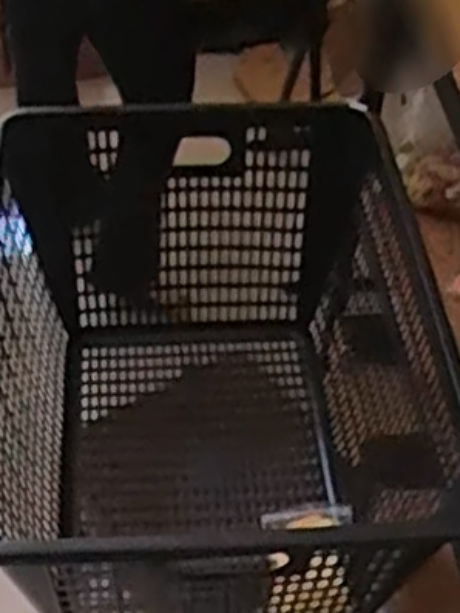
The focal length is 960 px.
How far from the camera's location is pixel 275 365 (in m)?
1.249

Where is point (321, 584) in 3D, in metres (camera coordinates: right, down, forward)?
(0.079, 0.237, 0.811)

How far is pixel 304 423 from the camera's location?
1170 mm

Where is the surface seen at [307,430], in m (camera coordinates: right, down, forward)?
(0.095, 0.150, 1.165)

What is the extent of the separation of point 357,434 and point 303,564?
813mm

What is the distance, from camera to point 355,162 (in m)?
1.133

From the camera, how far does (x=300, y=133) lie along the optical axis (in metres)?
1.151

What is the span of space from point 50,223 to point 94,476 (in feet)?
1.023

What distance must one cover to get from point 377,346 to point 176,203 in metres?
0.550

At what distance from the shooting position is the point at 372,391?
157.3 centimetres

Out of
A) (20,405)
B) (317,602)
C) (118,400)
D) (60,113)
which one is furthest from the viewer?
(118,400)

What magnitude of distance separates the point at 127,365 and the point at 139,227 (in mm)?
178

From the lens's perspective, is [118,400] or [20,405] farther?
[118,400]

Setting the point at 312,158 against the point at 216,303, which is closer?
the point at 312,158

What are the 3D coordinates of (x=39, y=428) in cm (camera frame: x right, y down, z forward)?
(-21.0, 13.4, 104.9)

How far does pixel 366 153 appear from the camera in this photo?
1.124 m

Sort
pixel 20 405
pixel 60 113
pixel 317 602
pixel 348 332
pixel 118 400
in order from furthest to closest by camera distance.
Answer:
pixel 348 332 → pixel 118 400 → pixel 60 113 → pixel 20 405 → pixel 317 602

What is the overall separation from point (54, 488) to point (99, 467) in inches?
3.21

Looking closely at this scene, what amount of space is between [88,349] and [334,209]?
359mm

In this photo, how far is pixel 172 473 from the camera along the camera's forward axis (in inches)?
45.12

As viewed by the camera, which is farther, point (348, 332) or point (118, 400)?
point (348, 332)

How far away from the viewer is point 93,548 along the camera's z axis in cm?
70.2

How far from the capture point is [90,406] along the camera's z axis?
119.5 centimetres
